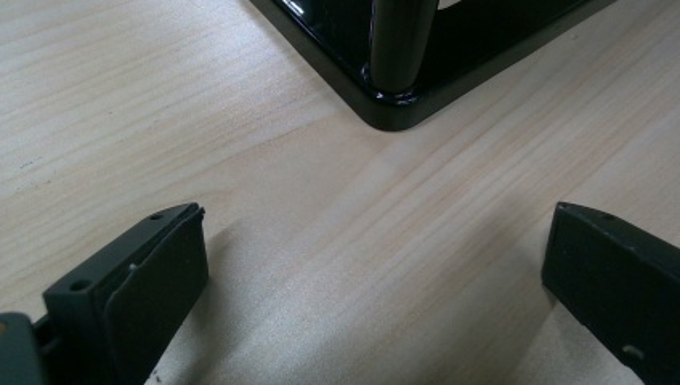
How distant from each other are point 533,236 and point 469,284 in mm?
25

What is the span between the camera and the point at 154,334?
64mm

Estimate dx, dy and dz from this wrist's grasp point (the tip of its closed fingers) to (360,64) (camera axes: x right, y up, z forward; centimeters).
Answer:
(-0.3, 4.9, 0.0)

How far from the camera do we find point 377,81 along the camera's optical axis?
0.353 ft

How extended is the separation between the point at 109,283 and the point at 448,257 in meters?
0.08

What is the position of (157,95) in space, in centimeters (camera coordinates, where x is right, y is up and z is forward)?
(-6.6, 3.5, 12.6)

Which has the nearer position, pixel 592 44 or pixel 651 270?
pixel 651 270

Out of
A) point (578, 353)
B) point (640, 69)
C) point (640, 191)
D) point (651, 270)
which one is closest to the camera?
point (651, 270)

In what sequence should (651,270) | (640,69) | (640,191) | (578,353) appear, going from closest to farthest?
(651,270), (578,353), (640,191), (640,69)

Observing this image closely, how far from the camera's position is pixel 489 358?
88mm

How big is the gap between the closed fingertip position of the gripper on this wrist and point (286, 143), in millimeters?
37

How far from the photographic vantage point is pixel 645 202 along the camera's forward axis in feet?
0.35

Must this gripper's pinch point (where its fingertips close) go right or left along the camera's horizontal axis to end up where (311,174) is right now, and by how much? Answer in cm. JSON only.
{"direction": "left", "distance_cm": 1.9}

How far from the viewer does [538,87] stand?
0.13 meters

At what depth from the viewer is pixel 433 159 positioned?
4.48 inches

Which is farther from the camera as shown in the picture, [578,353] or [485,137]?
[485,137]

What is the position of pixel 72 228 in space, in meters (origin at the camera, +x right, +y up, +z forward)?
(-0.080, -0.011, 0.103)

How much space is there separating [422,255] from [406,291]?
0.037 feet

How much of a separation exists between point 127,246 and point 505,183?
103 millimetres

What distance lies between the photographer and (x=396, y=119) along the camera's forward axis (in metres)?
0.11

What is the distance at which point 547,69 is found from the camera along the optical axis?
13.1cm

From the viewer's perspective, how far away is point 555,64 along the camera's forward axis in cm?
13.2

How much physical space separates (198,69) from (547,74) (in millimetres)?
132

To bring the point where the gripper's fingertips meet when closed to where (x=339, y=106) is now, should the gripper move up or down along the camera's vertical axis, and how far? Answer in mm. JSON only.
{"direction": "up", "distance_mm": 38}

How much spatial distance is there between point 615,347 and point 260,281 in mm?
82

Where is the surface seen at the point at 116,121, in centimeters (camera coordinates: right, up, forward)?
(-7.8, 2.5, 12.1)
